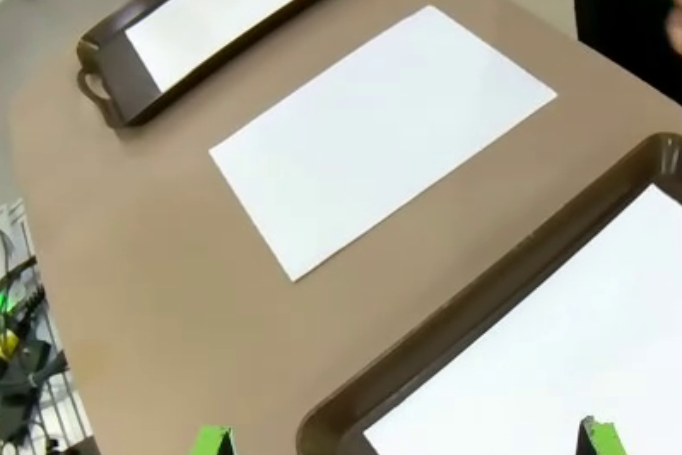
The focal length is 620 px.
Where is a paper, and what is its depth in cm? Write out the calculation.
Position in the image: (387, 122)
Edges: (252, 216), (493, 49)
Size in pixels = √((493 - 252)² + (216 - 49)²) = 293 px
Physical size ≈ 29.3 cm
Distance = focal length · physical size / size in pixels = 620 · 29.3 / 293 = 62.0 cm
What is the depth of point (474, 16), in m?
0.636
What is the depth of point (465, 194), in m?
0.520
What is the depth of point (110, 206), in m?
0.643
